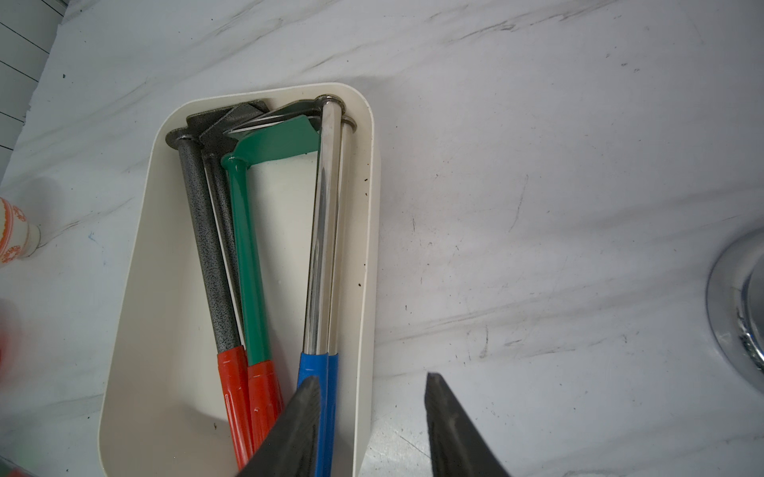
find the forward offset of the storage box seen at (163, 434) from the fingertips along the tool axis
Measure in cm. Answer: 10.7 cm
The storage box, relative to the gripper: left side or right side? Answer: left
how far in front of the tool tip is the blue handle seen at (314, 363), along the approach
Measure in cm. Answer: 10.5 cm
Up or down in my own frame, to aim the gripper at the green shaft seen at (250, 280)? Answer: down
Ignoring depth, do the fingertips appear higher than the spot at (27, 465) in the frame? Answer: yes
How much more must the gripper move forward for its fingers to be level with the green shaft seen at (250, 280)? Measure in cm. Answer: 17.5 cm
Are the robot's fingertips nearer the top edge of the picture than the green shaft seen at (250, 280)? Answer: no
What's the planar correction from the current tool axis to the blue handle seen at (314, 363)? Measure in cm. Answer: 5.3 cm to the left / 11.3 cm down
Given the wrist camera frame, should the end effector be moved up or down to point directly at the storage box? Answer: down
